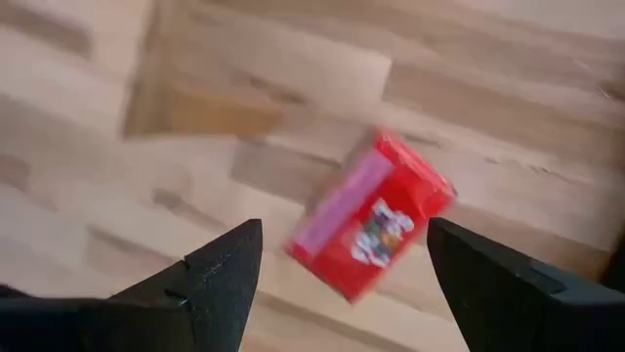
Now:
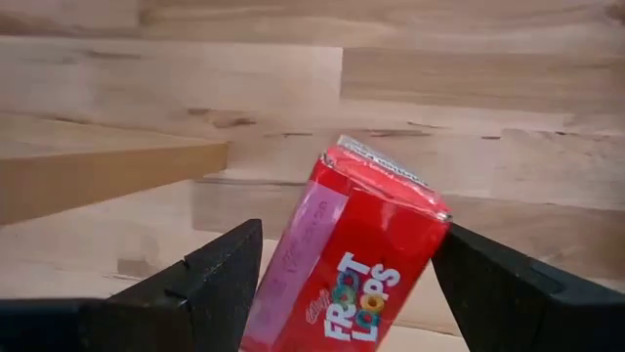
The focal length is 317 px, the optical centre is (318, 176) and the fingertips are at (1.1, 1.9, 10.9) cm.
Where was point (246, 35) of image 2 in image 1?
[315, 27]
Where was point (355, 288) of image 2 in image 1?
[381, 227]
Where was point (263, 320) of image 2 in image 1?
[312, 234]
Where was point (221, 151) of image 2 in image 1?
[271, 118]
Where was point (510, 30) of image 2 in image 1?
[526, 80]
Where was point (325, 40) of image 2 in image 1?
[379, 49]
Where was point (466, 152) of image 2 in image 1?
[471, 168]
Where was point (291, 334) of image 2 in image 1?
[327, 251]
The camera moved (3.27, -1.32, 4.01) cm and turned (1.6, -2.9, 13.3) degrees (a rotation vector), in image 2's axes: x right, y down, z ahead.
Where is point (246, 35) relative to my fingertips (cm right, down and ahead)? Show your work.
In image 1: (315, 27)
Lens distortion: small
Without the rotation = (315, 27) rotated by (-1.6, 2.9, -13.3) degrees = (298, 41)
Parallax in x = 298 - 246 = 52 px
Pixels from centre = 298 - 318 = -20 px
Depth = (focal length × move right - pixels from centre × move ahead) / parallax = (317 × 3.27 - (-20) × 4.01) / 52 = (1036.59 - (-80.2)) / 52 = 1116.79 / 52 = 21.5 cm
Right of the camera = (x - centre x) × depth / focal length = (246 - 318) × 21.5 / 317 = -4.9 cm
Down from the camera = (y - centre y) × depth / focal length = (35 - 176) × 21.5 / 317 = -9.6 cm
From the fingertips = (right, down, depth) - fingertips = (-4.9, -9.6, 21.5) - (1.1, 1.9, 10.9) = (-6.0, -11.5, 10.6) cm
Is that point where the fingertips would close? no
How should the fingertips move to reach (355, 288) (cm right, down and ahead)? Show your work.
In image 1: (381, 227)
Lens distortion: small
Without the rotation = (381, 227) rotated by (-1.6, 2.9, -13.3) degrees = (409, 219)
Parallax in y = 219 - 288 = -69 px
Pixels from centre = 219 - 176 = 43 px
Depth = (focal length × move down - pixels from centre × move ahead) / parallax = (317 × (-1.32) - 43 × 4.01) / (-69) = (-418.44 - 172.43) / (-69) = -590.87 / (-69) = 8.6 cm
Right of the camera = (x - centre x) × depth / focal length = (355 - 318) × 8.6 / 317 = 1.0 cm
Down from the camera = (y - centre y) × depth / focal length = (288 - 176) × 8.6 / 317 = 3.0 cm
From the fingertips = (right, down, depth) - fingertips = (1.0, 3.0, 8.6) - (1.1, 1.9, 10.9) = (-0.1, 1.1, -2.3) cm
Is that point where the fingertips would close? maybe
